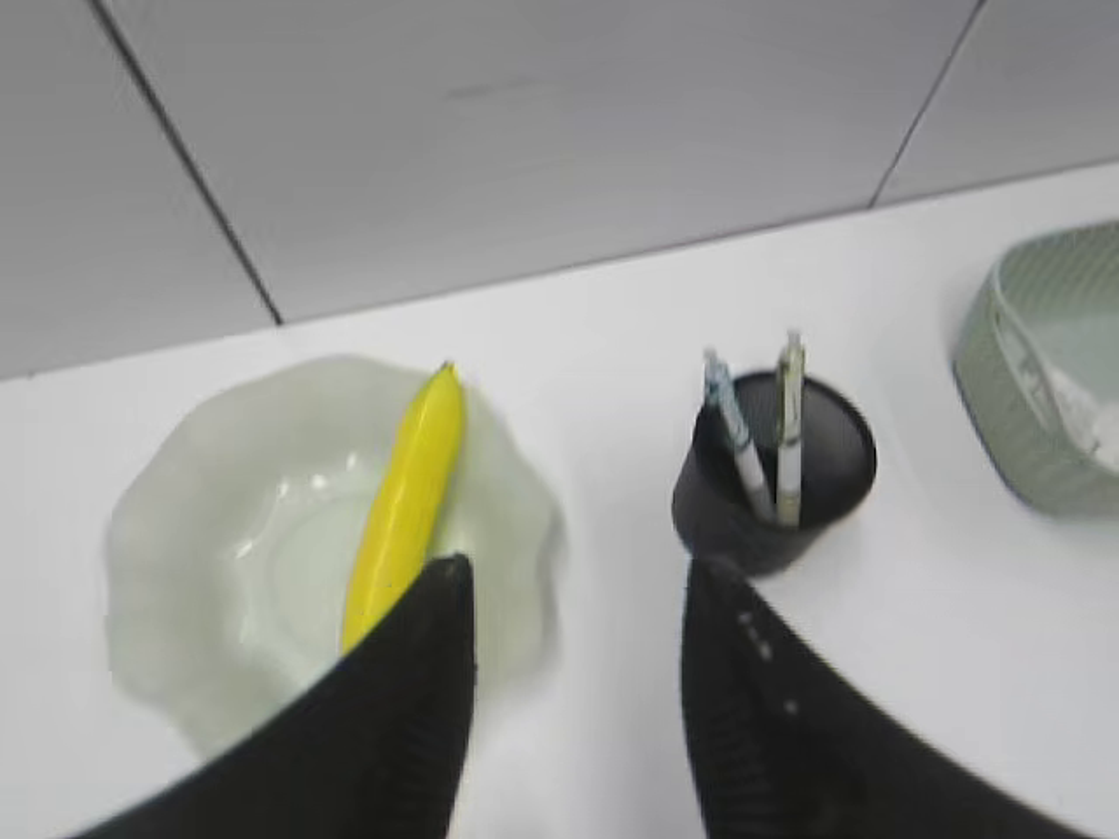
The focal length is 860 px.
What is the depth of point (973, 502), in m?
0.482
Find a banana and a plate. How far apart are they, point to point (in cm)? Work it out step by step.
Banana: at (408, 497), depth ≈ 42.8 cm
Plate: at (193, 577), depth ≈ 44.5 cm
Gap across the image ≈ 12.1 cm
Depth gap = 44.5 - 42.8 = 1.7 cm
Straight-line distance = sqrt(gap across the image^2 + depth gap^2) = sqrt(12.1^2 + 1.7^2) = 12.2 cm
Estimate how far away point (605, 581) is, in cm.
46.3
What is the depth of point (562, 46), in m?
0.399
